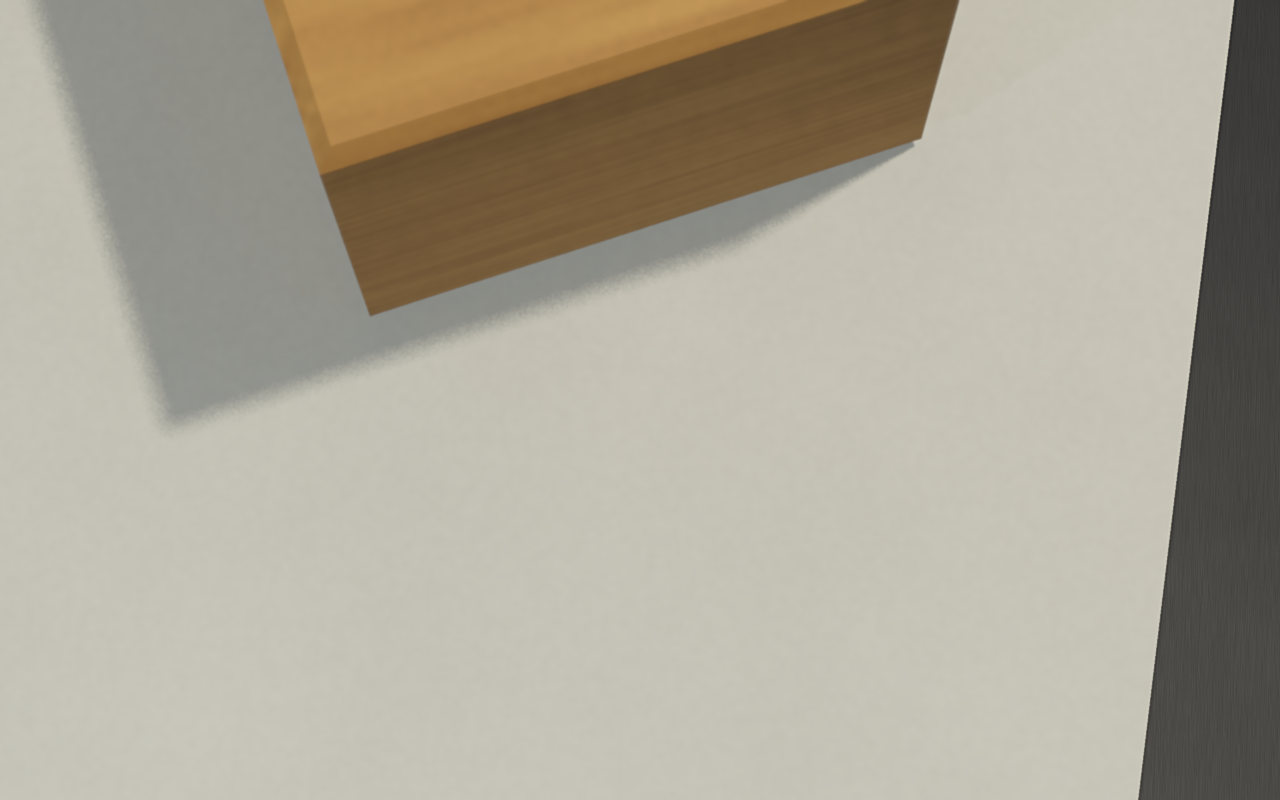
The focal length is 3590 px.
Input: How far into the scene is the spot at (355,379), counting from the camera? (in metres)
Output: Close to 0.251 meters.
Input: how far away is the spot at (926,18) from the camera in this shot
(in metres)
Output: I'd say 0.223 meters.
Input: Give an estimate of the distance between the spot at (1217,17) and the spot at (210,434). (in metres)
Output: About 0.077 meters apart.
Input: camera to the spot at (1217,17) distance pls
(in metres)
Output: Close to 0.256 meters.
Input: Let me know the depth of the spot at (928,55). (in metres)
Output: 0.232 meters, roughly.
